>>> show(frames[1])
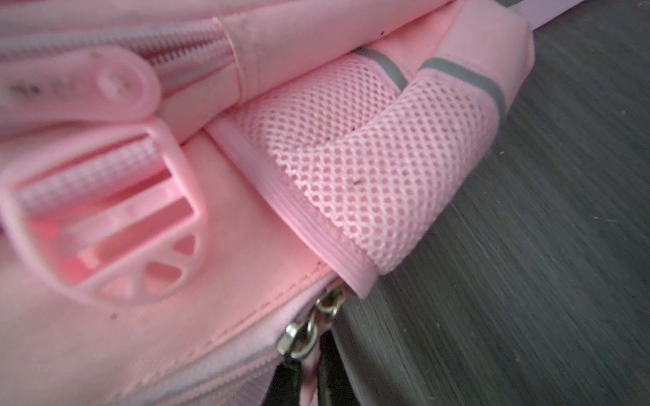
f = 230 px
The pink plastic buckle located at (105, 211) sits 4.7cm from the camera.
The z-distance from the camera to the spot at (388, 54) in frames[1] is 8.7cm.
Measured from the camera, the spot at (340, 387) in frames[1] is 6.1cm away.
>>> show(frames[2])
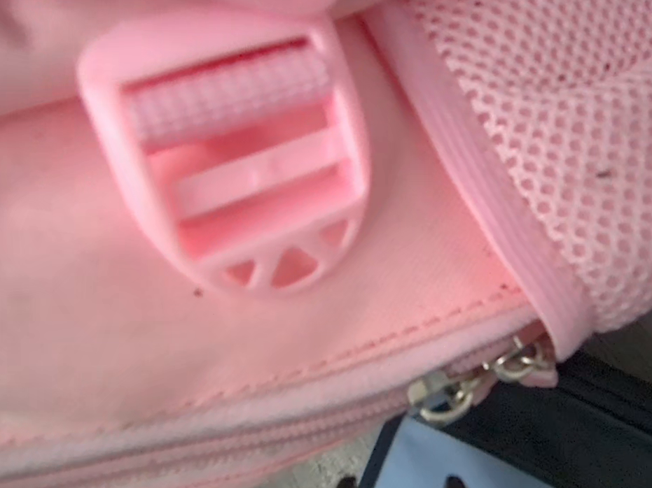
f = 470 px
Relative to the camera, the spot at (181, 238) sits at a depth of 6.7cm.
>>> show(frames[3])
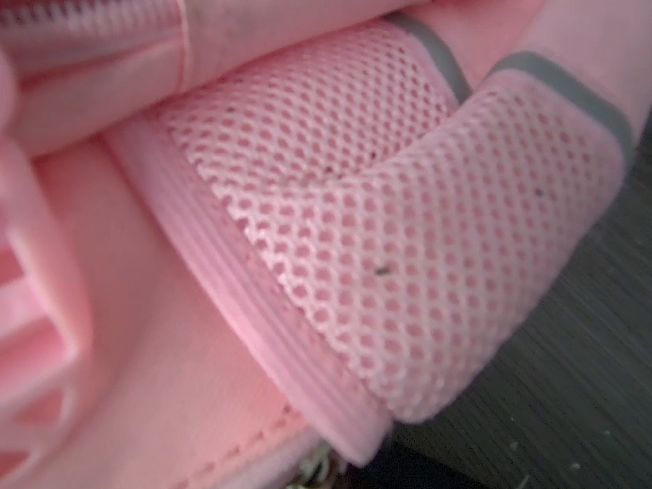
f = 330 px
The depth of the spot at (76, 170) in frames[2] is 6.7cm.
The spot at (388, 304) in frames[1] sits 14.8cm from the camera.
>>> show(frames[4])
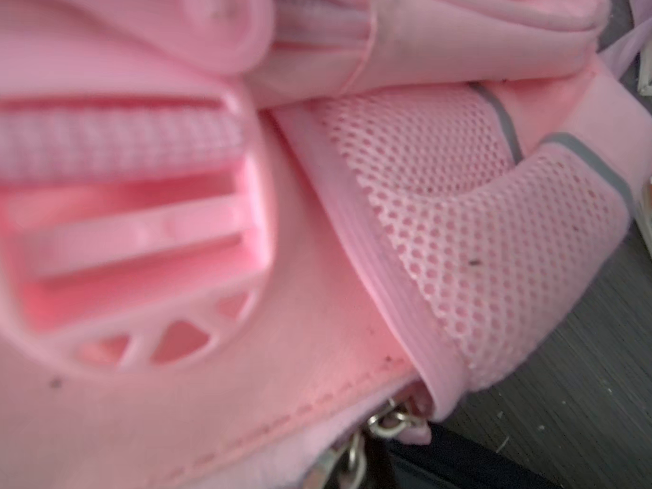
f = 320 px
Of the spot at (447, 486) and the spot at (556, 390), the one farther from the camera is the spot at (556, 390).
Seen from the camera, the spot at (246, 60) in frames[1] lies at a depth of 6.0cm.
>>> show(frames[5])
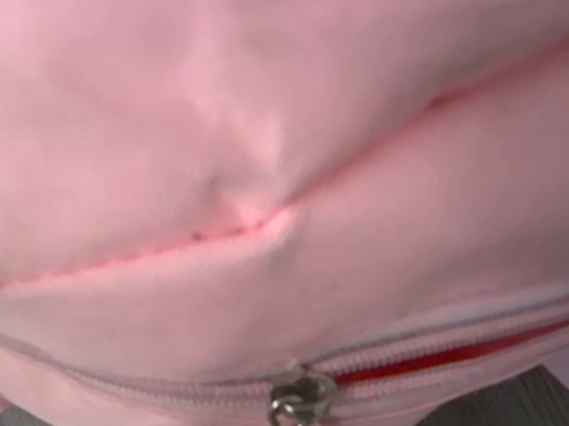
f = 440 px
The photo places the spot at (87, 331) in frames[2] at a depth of 7.2cm.
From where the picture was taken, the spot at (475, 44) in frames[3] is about 8.3cm away.
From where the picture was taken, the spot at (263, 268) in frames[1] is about 6.4cm away.
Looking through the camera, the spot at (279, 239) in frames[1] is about 6.6cm away.
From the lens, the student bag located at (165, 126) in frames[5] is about 6.2cm away.
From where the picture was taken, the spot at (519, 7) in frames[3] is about 8.8cm away.
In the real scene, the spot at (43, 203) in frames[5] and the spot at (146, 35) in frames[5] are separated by 2.7cm, point to point.
